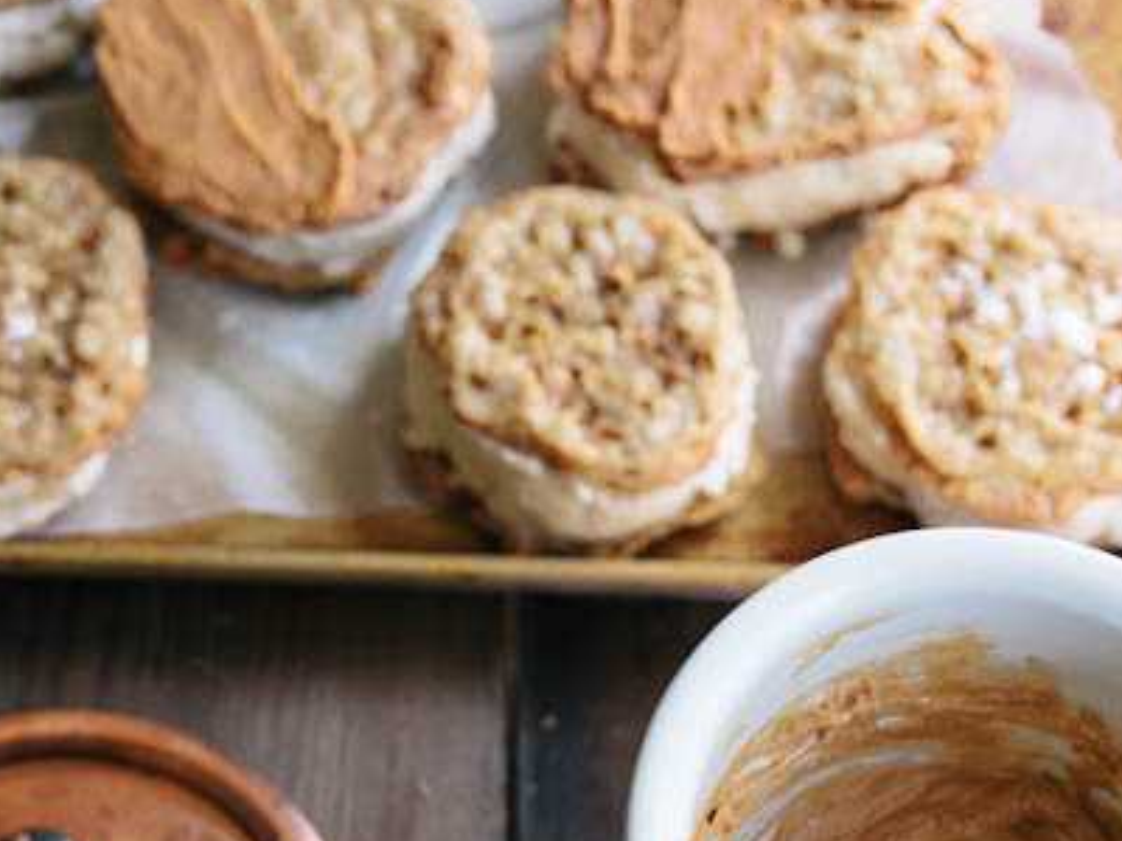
How long is the vanilla ice cream filling at 758,186 at its longest point? (Unit: inches) Tell me briefly.
close to 3.4 inches

